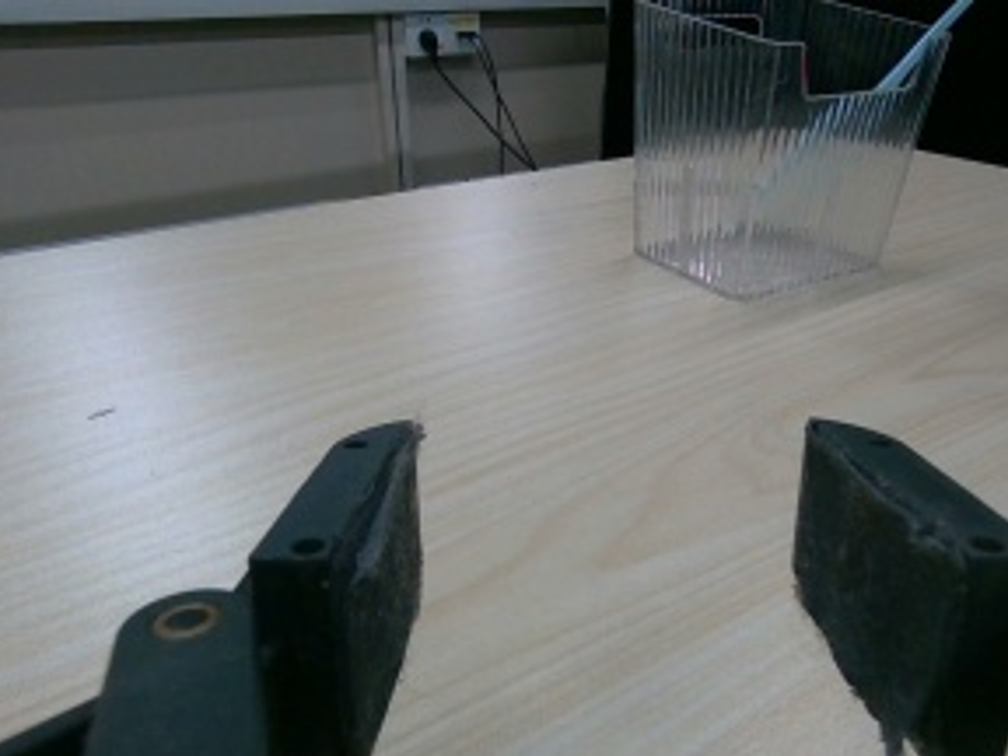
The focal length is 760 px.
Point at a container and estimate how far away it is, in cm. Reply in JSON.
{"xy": [778, 148], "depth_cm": 29.9}
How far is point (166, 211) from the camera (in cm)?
140.1
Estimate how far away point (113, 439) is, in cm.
23.5
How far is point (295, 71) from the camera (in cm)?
141.5
